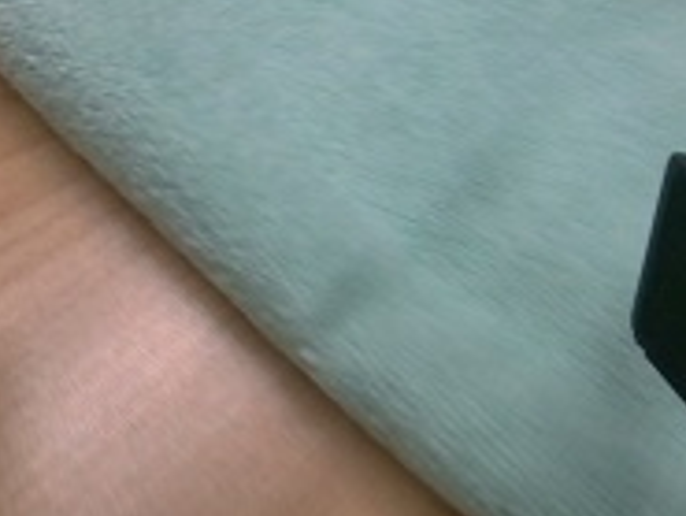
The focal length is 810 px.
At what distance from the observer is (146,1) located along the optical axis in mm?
134

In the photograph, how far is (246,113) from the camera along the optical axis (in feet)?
0.42

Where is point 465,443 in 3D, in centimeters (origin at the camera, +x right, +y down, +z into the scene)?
(1.6, 2.5, 11.7)

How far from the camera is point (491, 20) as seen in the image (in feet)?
0.48

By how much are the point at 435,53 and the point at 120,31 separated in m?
0.05

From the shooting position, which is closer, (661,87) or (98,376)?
(98,376)

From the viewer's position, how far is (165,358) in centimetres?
12.3

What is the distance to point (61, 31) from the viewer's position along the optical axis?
0.13m

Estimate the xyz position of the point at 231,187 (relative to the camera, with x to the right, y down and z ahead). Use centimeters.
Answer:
(-1.8, -1.1, 12.4)

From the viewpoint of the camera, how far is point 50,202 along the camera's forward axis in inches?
5.07

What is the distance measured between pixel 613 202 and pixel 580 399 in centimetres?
3.4

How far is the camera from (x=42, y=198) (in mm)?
129

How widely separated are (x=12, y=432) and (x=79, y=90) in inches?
2.15

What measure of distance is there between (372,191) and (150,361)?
1.72 inches

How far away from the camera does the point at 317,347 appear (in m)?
0.12

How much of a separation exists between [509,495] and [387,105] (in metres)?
0.06

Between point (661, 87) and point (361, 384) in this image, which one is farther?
point (661, 87)

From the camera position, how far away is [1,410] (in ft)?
0.38

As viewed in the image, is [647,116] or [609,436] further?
[647,116]

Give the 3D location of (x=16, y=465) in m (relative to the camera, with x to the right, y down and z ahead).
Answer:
(-0.047, 0.030, 0.113)
